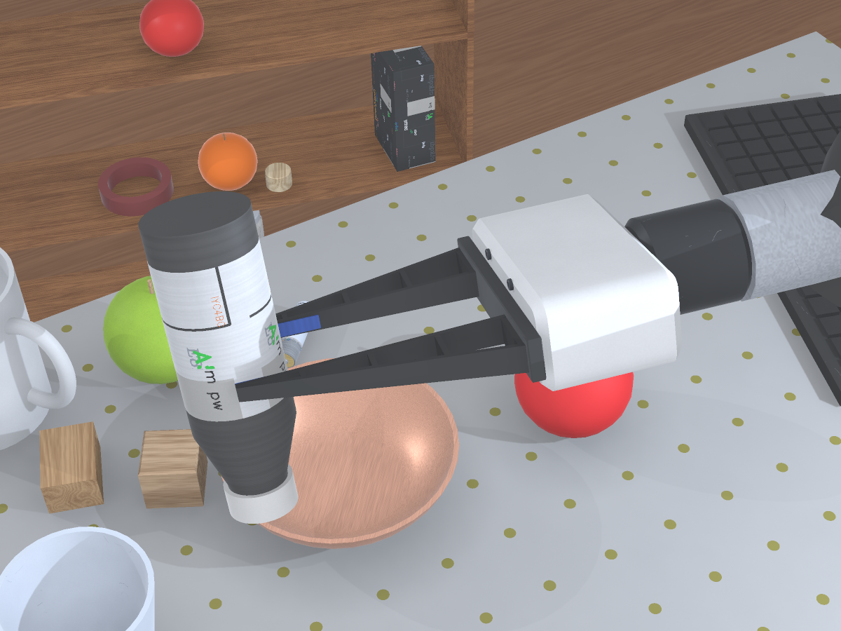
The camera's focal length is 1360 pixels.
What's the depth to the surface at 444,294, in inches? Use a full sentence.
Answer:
Seen from the camera, the surface at 444,294 lies at a depth of 23.2 inches.
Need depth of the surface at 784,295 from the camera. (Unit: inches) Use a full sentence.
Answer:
The camera is separated from the surface at 784,295 by 36.3 inches.
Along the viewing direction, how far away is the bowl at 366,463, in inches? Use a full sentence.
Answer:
In camera coordinates, the bowl at 366,463 has a depth of 32.7 inches.
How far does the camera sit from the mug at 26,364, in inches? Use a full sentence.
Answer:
Seen from the camera, the mug at 26,364 lies at a depth of 32.7 inches.
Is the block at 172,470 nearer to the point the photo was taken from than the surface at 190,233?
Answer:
No
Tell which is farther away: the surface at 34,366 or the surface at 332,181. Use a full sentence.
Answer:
Of the surface at 34,366 and the surface at 332,181, the one with the larger depth is the surface at 332,181.
